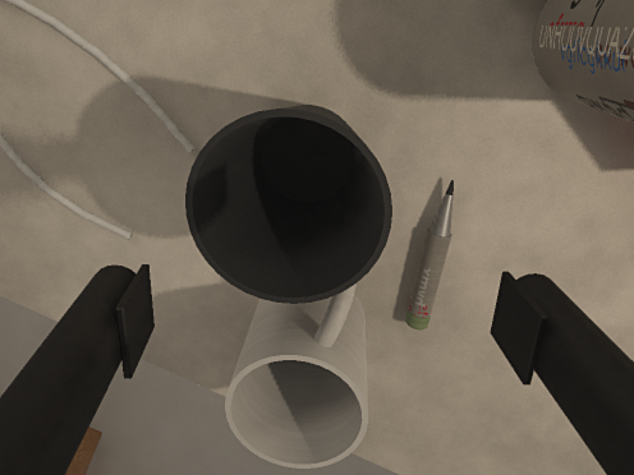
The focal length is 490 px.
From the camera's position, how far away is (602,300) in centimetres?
30.1

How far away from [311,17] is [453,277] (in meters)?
0.171

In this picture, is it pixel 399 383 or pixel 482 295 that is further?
pixel 399 383

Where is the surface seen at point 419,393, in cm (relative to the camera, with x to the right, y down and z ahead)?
(6.9, 10.5, 33.9)

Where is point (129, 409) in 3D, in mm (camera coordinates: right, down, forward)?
(-510, 465, 1341)

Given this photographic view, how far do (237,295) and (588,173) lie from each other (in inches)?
8.55

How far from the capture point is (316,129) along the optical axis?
10.51 inches

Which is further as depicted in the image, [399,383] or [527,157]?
[399,383]

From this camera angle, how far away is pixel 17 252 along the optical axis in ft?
1.045

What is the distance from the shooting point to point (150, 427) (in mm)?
1361

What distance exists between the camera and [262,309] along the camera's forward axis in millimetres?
286

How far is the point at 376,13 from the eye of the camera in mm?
244

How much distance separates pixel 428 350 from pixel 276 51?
0.680 feet

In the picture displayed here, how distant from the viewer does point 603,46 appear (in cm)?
17.3

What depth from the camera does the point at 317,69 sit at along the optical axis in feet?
0.845

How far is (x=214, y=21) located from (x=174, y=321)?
19.3 centimetres
